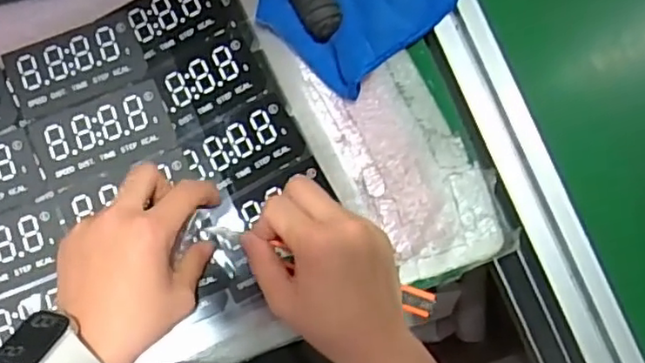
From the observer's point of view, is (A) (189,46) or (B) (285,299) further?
(A) (189,46)

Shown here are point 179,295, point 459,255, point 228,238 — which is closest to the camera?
point 179,295

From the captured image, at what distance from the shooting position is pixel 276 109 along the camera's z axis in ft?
1.439

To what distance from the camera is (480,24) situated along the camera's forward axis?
49.0cm

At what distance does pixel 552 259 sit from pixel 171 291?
281mm

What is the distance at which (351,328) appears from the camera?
0.356m

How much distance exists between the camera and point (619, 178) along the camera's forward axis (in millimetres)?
1504

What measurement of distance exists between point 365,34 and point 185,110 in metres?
0.131

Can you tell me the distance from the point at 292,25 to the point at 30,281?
0.818ft

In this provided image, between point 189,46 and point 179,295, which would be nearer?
point 179,295

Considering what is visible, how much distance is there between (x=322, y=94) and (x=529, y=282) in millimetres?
214

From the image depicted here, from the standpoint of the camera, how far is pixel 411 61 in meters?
0.479

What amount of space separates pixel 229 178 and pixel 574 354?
28.2 cm

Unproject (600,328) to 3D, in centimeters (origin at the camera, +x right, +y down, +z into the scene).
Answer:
(19.4, 10.7, 47.2)

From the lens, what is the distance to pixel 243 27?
44.1cm

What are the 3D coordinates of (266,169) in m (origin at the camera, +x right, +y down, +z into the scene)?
(-0.040, -0.008, 0.430)

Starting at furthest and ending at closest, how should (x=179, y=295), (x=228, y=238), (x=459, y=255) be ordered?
1. (x=459, y=255)
2. (x=228, y=238)
3. (x=179, y=295)

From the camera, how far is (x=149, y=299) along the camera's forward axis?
33.1cm

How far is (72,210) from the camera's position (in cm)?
39.5

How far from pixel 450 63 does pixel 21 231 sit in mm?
333

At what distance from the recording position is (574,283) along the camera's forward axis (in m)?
0.473

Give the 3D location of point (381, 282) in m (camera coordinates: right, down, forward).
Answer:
(0.033, 0.060, 0.373)
